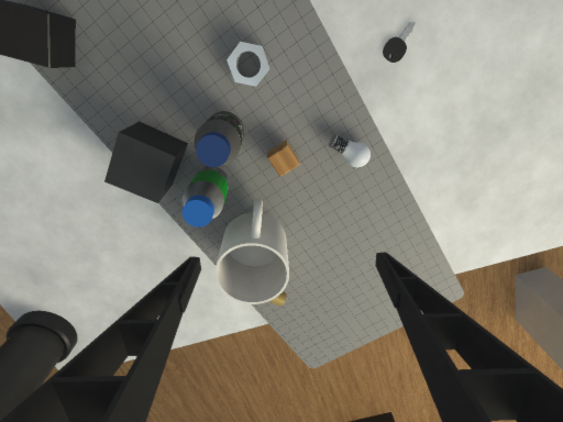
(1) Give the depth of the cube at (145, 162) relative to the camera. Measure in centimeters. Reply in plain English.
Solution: That's 33.5 centimeters.
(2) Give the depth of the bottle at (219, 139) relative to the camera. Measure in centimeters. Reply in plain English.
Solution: That's 29.4 centimeters.
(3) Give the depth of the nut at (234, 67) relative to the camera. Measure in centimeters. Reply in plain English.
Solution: That's 33.4 centimeters.
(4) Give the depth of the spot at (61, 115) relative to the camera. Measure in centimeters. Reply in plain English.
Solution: That's 37.1 centimeters.
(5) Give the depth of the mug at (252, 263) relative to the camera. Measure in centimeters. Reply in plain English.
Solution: That's 45.6 centimeters.
